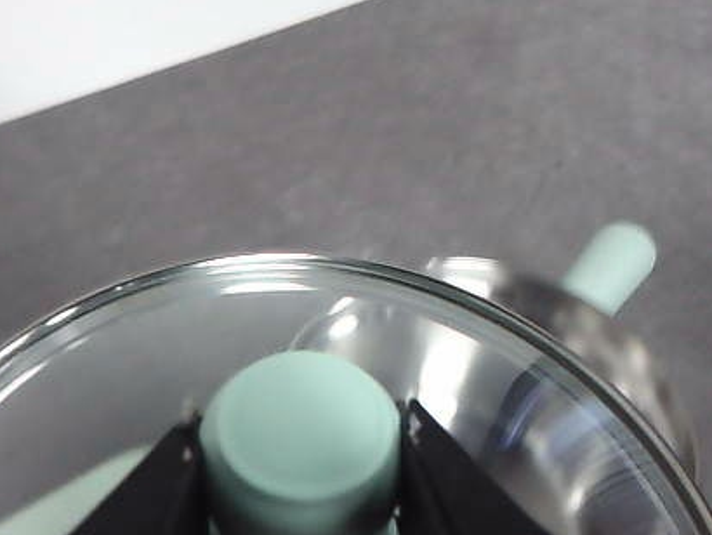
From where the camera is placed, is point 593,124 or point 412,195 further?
point 593,124

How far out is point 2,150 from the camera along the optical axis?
0.59 m

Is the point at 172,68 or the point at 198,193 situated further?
the point at 172,68

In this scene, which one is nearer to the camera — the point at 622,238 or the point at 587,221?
the point at 622,238

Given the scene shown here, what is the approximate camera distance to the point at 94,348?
0.577 ft

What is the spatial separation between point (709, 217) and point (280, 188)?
0.32 m

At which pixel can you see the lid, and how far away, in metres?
[46,416], 0.166 metres

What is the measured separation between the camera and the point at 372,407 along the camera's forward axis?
0.377 ft

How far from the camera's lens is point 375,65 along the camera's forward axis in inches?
27.88

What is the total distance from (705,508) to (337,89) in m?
0.56

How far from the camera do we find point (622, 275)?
0.39 m

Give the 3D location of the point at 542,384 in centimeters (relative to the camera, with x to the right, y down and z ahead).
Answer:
(4.2, 2.7, 18.4)

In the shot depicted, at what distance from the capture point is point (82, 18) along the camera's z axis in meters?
0.60

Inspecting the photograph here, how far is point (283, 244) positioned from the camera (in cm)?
55.1

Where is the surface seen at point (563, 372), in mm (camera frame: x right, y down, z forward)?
(47, 24, 183)

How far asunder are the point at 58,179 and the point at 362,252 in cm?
23.4

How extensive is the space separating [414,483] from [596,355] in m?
0.26

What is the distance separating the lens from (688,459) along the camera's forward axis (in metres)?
0.31
